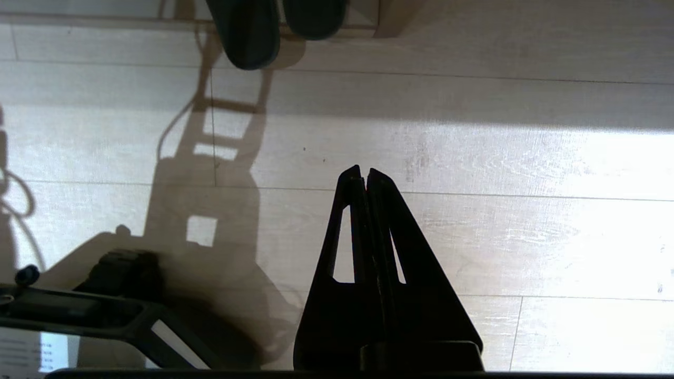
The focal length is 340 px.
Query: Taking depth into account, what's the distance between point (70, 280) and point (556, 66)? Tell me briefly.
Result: I get 93.3 centimetres.
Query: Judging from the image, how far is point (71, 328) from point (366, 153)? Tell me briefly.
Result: Estimated: 45.5 centimetres.
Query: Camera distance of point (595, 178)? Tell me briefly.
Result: Around 59.3 centimetres.
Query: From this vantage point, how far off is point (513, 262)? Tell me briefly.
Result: It's 62.6 centimetres away.
